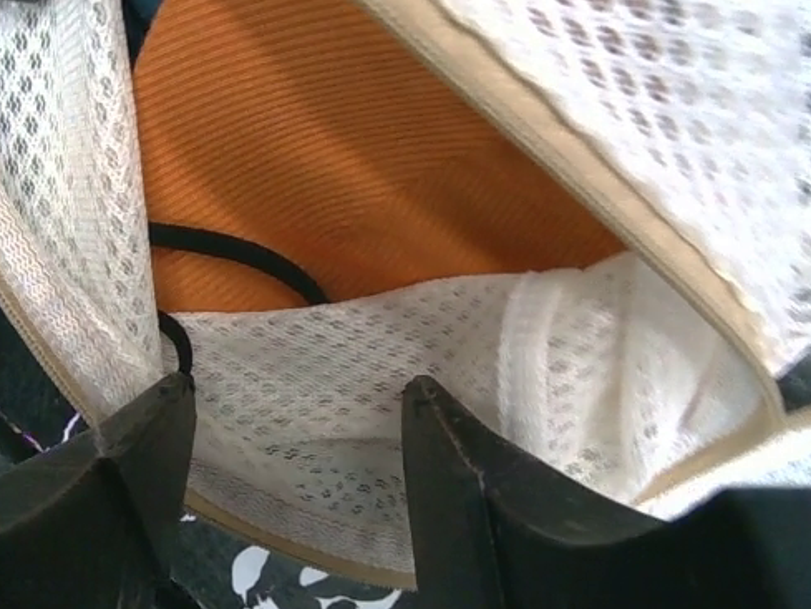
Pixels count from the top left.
Q1. How far does the camera sit from the laundry bag at (576, 116), in millimeters? Just the number.
A1. 108

Q2. Looking at the image, how far left or right of the fingertips is the laundry bag at (576, 116), in millimeters? Just the number. Use signs: + is right.
A2. 45

